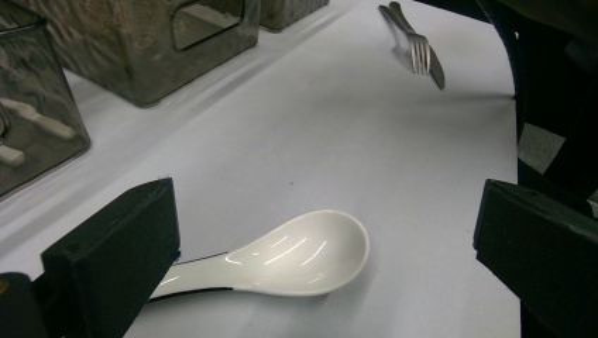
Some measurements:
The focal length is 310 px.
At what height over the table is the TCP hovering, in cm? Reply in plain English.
To bring its tips level with the table, the hand must descend 6.6 cm.
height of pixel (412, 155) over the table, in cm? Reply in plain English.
Measured up from the table, pixel (412, 155) is at 0.0 cm.
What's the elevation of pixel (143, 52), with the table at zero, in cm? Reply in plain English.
Relative to the table, the height of pixel (143, 52) is 4.1 cm.
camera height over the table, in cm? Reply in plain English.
The lens's height over the table is 15.2 cm.
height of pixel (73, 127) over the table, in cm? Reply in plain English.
Pixel (73, 127) is 1.8 cm above the table.
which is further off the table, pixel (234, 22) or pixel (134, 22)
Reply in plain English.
Of pixel (234, 22) and pixel (134, 22), pixel (134, 22) is higher.
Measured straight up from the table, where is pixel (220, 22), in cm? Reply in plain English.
Measured up from the table, pixel (220, 22) is at 4.0 cm.
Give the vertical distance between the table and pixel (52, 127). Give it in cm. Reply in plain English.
Relative to the table, the height of pixel (52, 127) is 2.4 cm.
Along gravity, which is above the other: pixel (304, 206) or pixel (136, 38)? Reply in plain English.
The one that's higher is pixel (136, 38).
